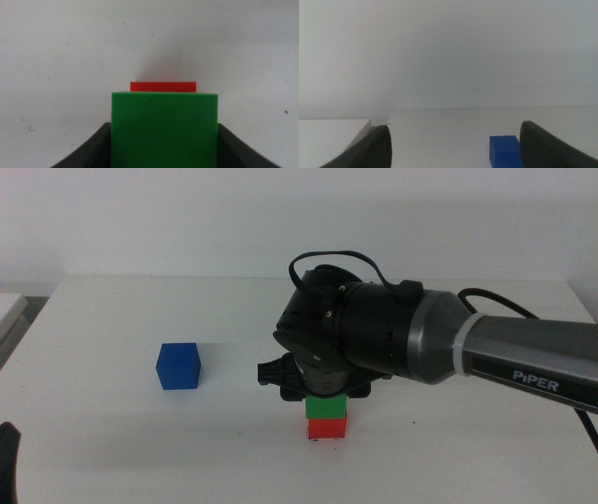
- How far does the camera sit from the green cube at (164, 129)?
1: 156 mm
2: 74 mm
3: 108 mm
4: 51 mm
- 3
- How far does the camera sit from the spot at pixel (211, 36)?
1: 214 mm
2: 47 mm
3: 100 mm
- 1
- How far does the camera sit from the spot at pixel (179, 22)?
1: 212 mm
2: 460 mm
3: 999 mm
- 1
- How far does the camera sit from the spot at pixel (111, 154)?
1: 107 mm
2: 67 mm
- 1
